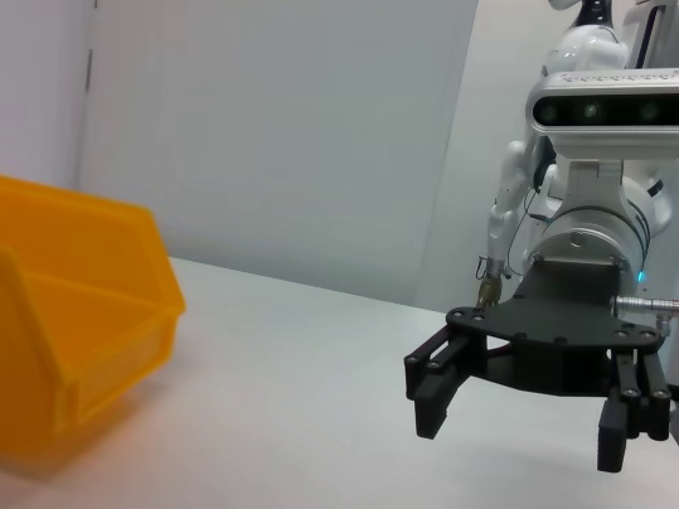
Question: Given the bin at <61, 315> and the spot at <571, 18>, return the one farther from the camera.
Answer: The spot at <571, 18>.

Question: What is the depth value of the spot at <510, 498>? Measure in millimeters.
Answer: 469 millimeters.

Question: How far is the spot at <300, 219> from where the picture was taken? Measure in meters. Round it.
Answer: 0.86 meters.

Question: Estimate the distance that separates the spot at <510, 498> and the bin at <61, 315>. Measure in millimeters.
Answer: 312 millimeters.

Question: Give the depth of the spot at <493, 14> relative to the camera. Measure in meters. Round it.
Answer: 2.59 meters.

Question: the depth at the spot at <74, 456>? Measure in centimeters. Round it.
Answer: 43 centimeters.

